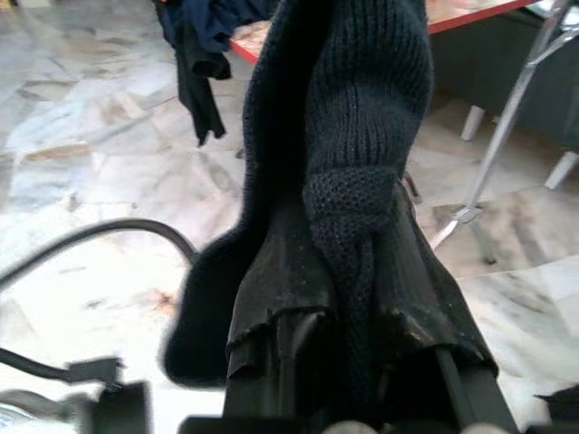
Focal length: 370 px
- the surface at (507, 239) camera distance: 1162 mm
- range to the surface at (536, 309): 990 mm
- the surface at (356, 34) observed depth: 61 mm
- nearer of the surface at (47, 190) and the surface at (537, 268): The surface at (537, 268)
